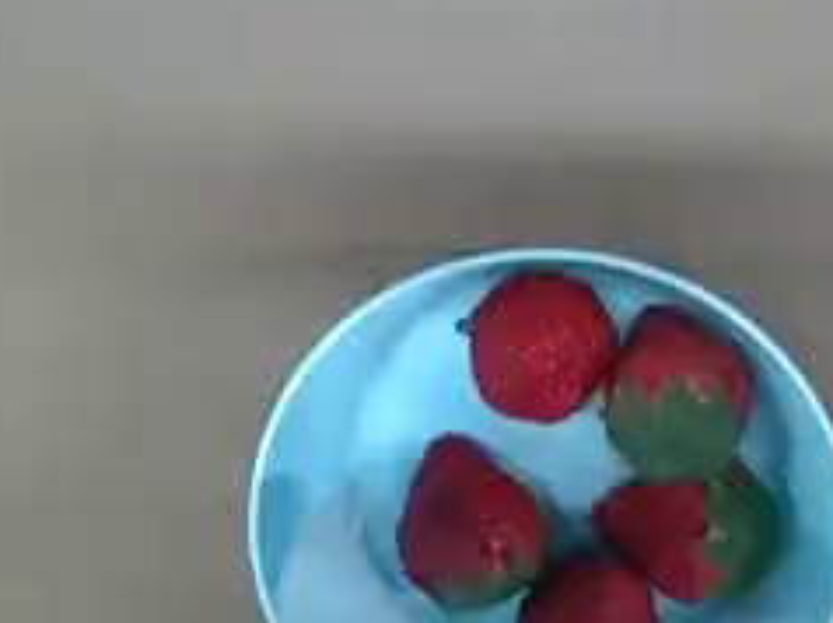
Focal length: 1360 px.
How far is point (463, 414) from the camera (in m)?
0.300
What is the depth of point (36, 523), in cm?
31.7
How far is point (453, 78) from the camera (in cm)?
28.8
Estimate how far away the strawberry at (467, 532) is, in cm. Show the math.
True size ≈ 3.2 cm
Opposite edges: (413, 483), (524, 585)
Size in the image = √((524 - 413)² + (585 - 483)²) = 151 px
Depth = focal length · true size / size in the image = 1360 · 3.2 / 151 = 28.8 cm
